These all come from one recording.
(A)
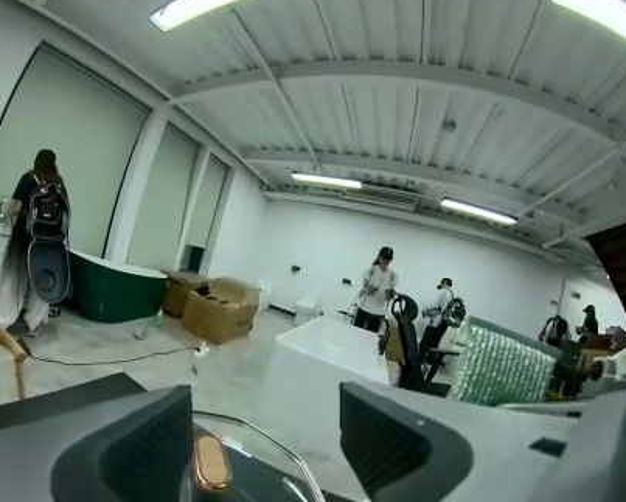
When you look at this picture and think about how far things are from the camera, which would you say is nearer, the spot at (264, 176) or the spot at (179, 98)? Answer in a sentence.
Pretty sure it's the spot at (179, 98).
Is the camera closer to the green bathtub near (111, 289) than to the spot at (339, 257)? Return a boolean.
true
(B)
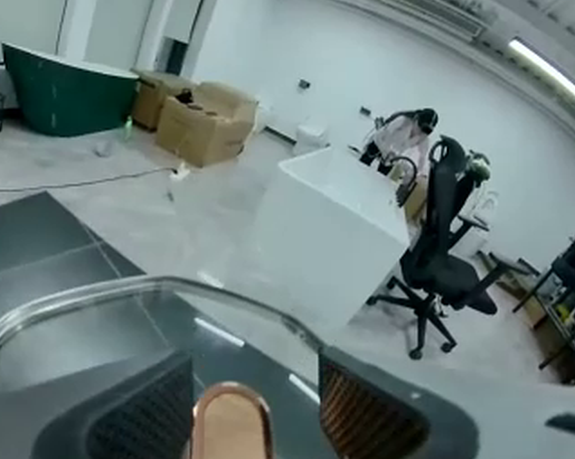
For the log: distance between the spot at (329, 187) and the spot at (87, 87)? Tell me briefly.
Best guess: 2.25 m.
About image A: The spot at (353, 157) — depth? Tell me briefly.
Estimated at 3.65 m.
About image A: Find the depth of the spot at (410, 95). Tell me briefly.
Close to 2.16 m.
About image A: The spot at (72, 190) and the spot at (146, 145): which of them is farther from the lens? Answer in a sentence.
The spot at (146, 145), it's more distant.
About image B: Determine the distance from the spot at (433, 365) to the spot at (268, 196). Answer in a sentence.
I get 1.45 m.
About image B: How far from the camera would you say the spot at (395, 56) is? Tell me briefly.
Approximately 3.80 m.
